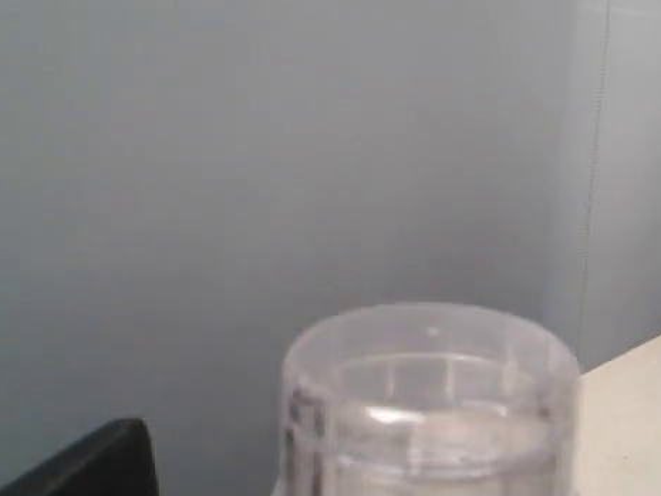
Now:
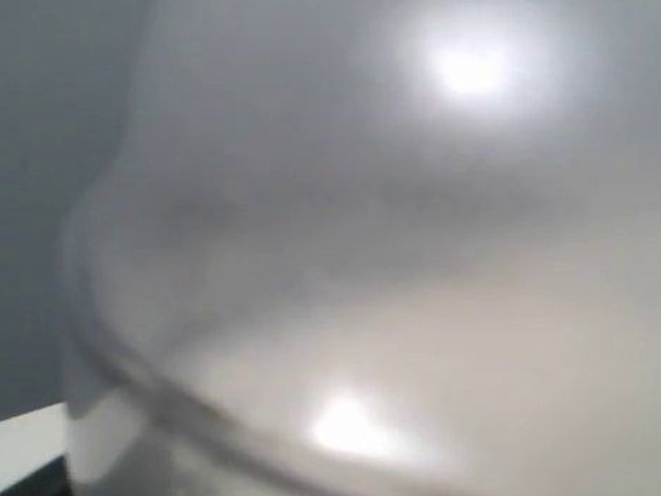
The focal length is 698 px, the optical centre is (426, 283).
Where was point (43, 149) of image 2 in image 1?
[89, 346]
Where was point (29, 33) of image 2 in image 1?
[74, 251]
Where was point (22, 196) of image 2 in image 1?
[72, 390]
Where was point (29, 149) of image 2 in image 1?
[77, 348]
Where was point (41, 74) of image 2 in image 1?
[86, 283]
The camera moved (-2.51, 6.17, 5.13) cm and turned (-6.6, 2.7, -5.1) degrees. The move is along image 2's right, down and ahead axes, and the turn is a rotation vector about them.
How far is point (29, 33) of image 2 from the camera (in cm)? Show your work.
In image 1: (74, 251)
Lens distortion: small
Without the rotation = (74, 251) rotated by (6.6, -2.7, 5.1) degrees = (34, 134)
Shift in y = 134 - 33 = 101 px
Pixels from centre = 134 - 283 = -149 px
Depth = (focal length * move down - pixels from centre * move ahead) / shift = (698 * 6.17 - (-149) * 5.13) / 101 = (4306.66 - (-764.37)) / 101 = 5071.03 / 101 = 50.2 cm
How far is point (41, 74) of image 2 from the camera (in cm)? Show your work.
In image 1: (86, 283)
Lens distortion: small
Without the rotation = (86, 283) rotated by (6.6, -2.7, 5.1) degrees = (46, 168)
Shift in y = 168 - 74 = 94 px
Pixels from centre = 168 - 283 = -115 px
Depth = (focal length * move down - pixels from centre * move ahead) / shift = (698 * 6.17 - (-115) * 5.13) / 94 = (4306.66 - (-589.95)) / 94 = 4896.61 / 94 = 52.1 cm
